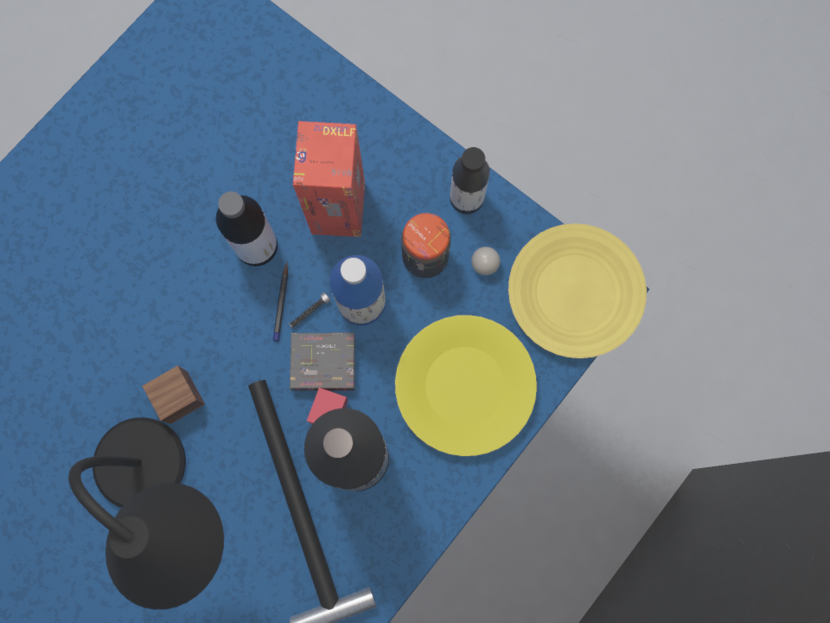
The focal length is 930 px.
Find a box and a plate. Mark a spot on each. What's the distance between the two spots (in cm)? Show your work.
Box: at (329, 177), depth: about 111.9 cm
Plate: at (465, 385), depth: about 127.5 cm
Difference across the image: about 31.3 cm
Depth difference = 127.5 - 111.9 = 15.6 cm
Total distance = sqrt(difference across the image^2 + depth difference^2) = sqrt(31.3^2 + 15.6^2) = 35.0 cm
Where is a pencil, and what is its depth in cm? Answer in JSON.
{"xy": [280, 304], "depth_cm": 129.3}
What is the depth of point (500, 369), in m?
1.28
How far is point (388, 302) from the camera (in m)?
1.30
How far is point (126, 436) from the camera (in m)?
1.25
